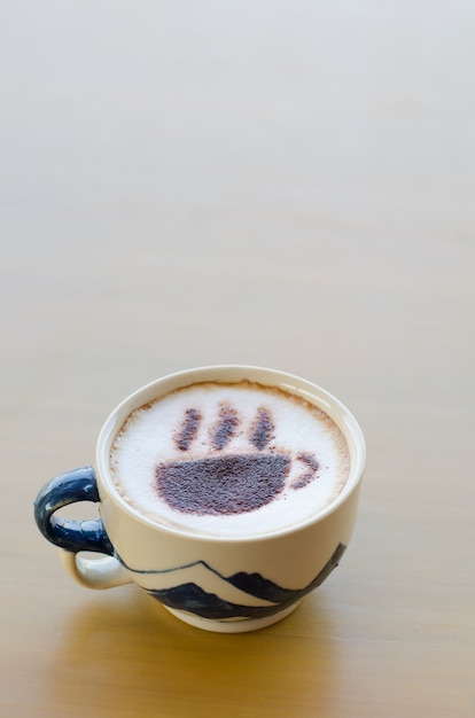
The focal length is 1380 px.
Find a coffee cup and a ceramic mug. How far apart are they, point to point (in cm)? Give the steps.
Coffee cup: at (216, 496), depth ≈ 50.8 cm
Ceramic mug: at (191, 556), depth ≈ 47.5 cm
Difference across the image ≈ 1.9 cm
Depth difference = 50.8 − 47.5 = 3.3 cm
Straight-line distance = √(difference across the image² + depth difference²) = √(1.9² + 3.3²) = 3.8 cm
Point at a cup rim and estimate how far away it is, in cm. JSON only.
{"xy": [231, 377], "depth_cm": 56.5}
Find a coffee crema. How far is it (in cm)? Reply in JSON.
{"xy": [230, 459], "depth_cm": 52.6}
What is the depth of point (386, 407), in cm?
64.4
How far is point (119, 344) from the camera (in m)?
0.70
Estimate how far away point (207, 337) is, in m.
0.71
